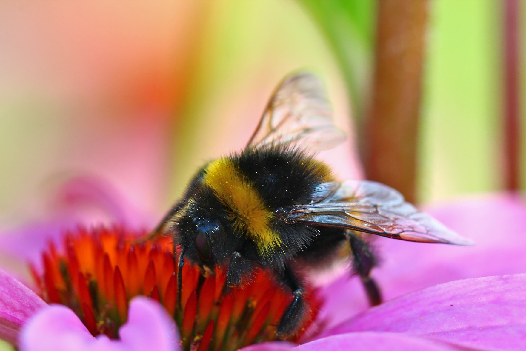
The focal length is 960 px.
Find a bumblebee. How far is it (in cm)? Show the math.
Pixel: (290, 204)
Endpoints: (178, 202), (469, 243)
Apparent span = √((469 − 178)² + (243 − 202)²) = 294 px
Real span ≈ 2.3 cm
Distance from the camera = focal length × real span ÷ apparent span = 960 × 2.3 ÷ 294 = 7.5 cm
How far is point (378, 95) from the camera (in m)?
0.087
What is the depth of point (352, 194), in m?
0.077
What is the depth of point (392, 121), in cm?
8.6
